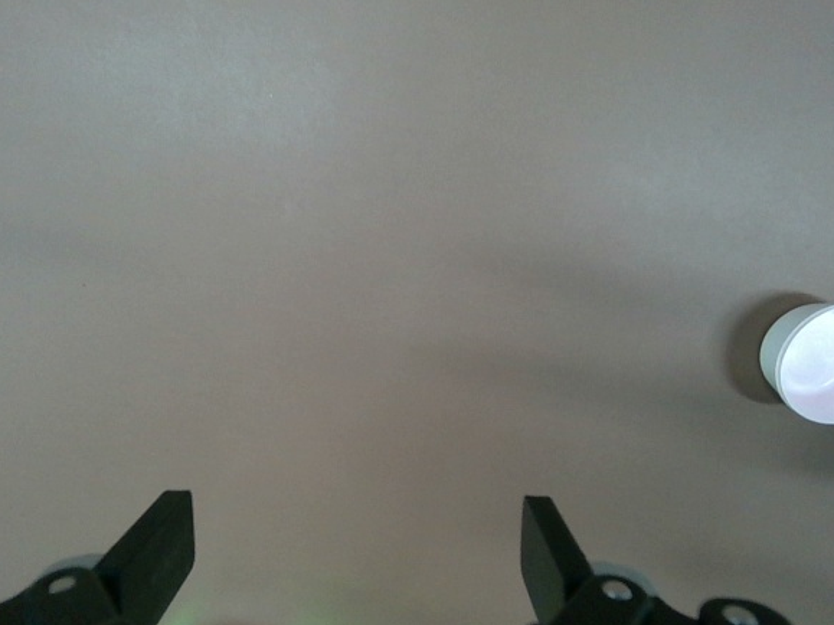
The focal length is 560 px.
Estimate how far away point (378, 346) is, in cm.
57.6
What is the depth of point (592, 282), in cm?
55.7
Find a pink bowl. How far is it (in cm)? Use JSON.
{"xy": [810, 362], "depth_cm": 53.4}
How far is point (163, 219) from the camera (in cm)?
54.8
